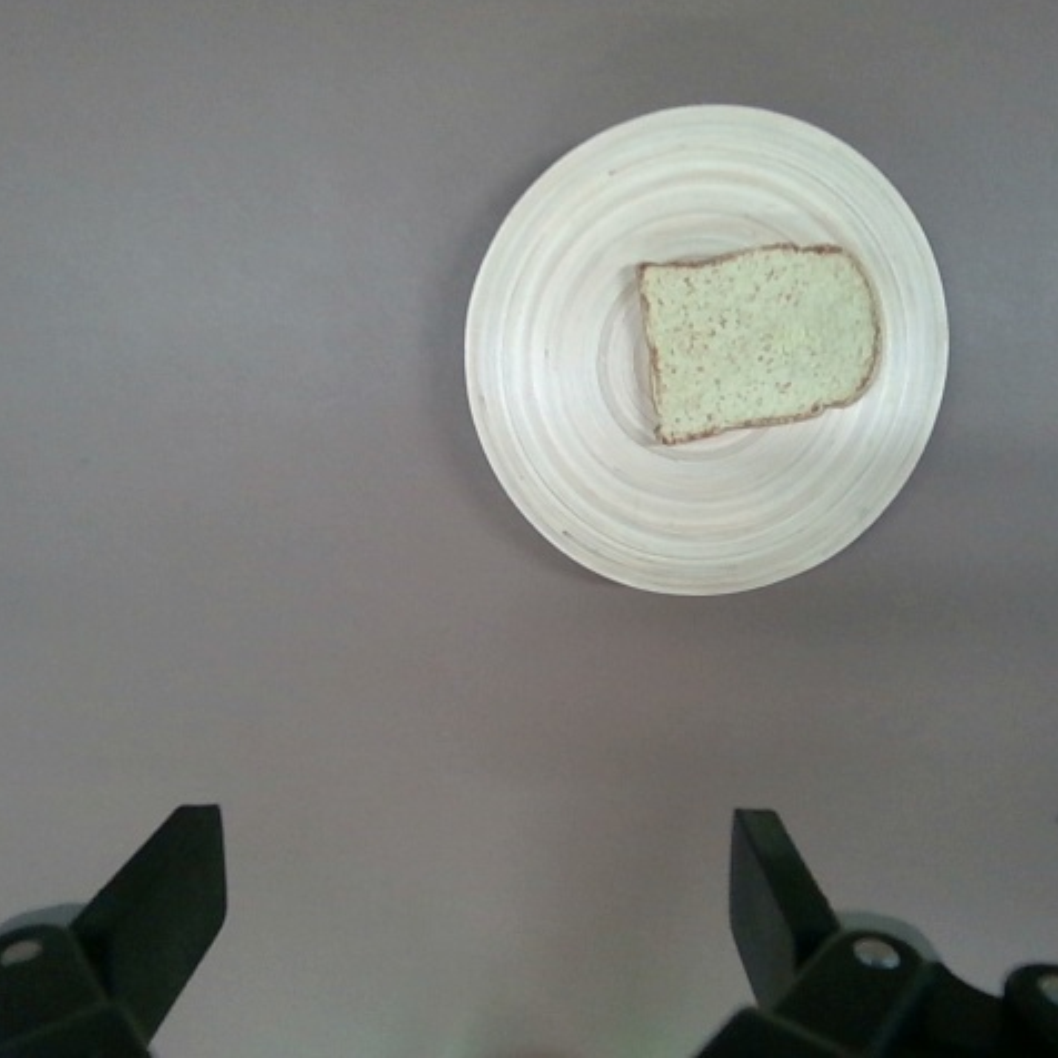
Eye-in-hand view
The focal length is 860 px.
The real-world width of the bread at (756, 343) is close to 5.5 in.
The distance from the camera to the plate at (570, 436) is 22.4 in.
